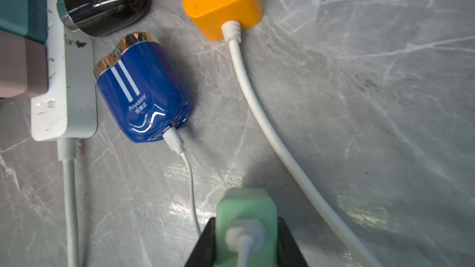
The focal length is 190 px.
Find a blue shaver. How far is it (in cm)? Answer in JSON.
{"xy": [140, 83], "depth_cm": 13.0}
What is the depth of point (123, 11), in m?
0.153
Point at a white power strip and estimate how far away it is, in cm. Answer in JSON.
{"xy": [63, 110], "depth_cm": 15.4}
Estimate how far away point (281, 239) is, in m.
0.078
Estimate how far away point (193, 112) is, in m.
0.154
